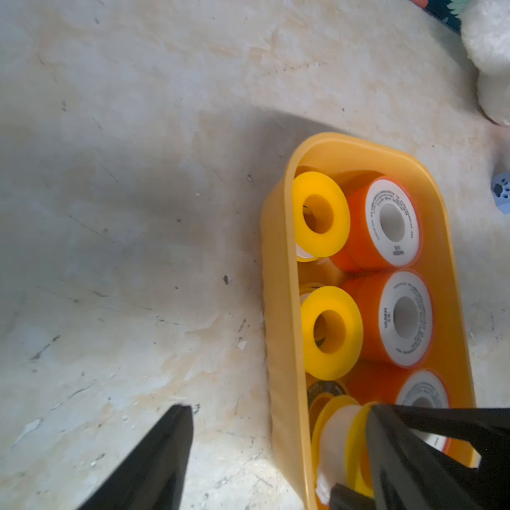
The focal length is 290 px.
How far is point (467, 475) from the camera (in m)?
0.144
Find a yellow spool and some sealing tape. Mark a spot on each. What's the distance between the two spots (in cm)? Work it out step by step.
Yellow spool: pixel (321, 206), depth ≈ 21.3 cm
Sealing tape: pixel (383, 238), depth ≈ 22.4 cm
Gap in the image plane ≈ 5.5 cm
Depth gap = 22.4 − 21.3 = 1.1 cm
Total distance = √(gap in the image plane² + depth gap²) = √(5.5² + 1.1²) = 5.6 cm
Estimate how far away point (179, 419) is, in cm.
7.6
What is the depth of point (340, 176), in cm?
24.1
